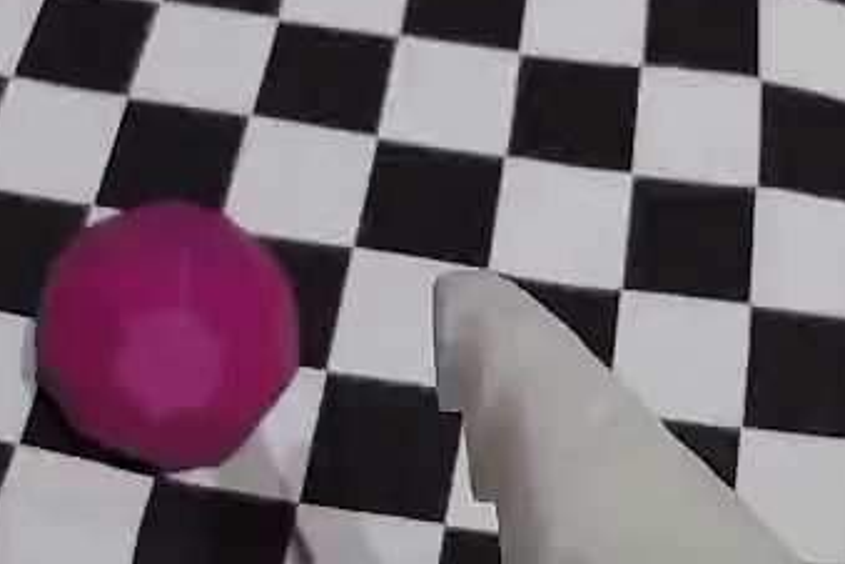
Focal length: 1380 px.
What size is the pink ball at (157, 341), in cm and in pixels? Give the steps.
Real span: about 3.3 cm
Endpoints: (85, 435), (243, 232)
Span in pixels = sqrt((243 - 85)^2 + (435 - 232)^2) = 257 px
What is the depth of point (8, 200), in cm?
20.6
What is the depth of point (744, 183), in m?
0.204
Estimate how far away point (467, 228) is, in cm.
20.1
